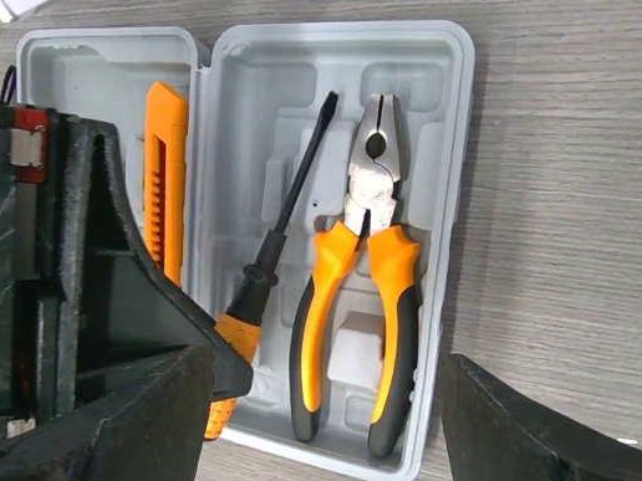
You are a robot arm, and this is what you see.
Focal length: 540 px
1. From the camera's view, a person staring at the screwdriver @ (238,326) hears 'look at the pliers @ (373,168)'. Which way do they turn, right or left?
right
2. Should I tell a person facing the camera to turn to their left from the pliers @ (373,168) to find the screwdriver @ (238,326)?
no
